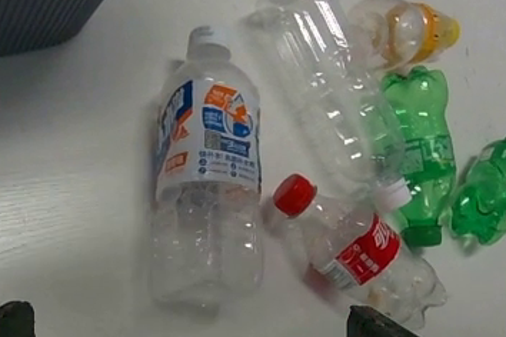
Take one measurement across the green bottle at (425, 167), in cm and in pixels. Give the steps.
Actual size ≈ 16.1 cm
Edge pixels: (412, 68), (436, 245)
Size in the image = √((436 - 412)² + (245 - 68)²) = 179 px
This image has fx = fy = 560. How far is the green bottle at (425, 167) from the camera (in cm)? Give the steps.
Depth = focal length · actual size / size in the image = 560 · 16.1 / 179 = 50.4 cm
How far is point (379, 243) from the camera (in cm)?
41.6
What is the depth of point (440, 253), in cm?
54.2
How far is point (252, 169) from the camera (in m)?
0.368
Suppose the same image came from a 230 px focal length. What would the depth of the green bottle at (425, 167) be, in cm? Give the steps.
Depth = focal length · actual size / size in the image = 230 · 16.1 / 179 = 20.7 cm
